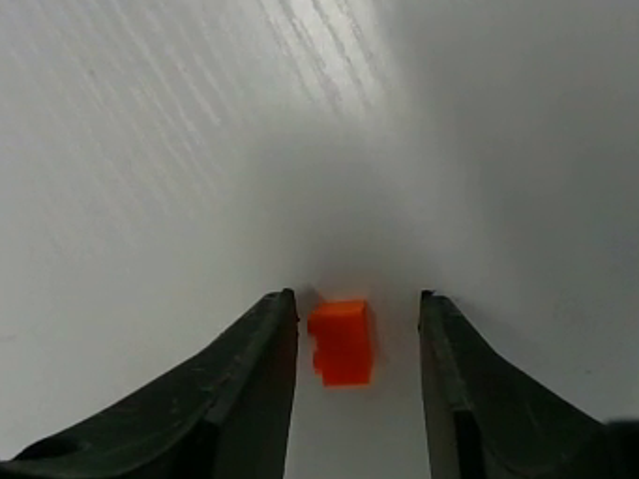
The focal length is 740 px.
When pixel (38,375) and pixel (285,122) are compared by distance to the camera, the closer is pixel (285,122).
The z-distance from the camera to pixel (250,83) is 145mm.
The scene depth at pixel (343,268) is 151mm.
As far as I can tell, pixel (443,300) is 138mm from the camera.
Pixel (57,66) appears at a camera distance of 150mm.
The distance between the lens and pixel (180,0) is 143mm.
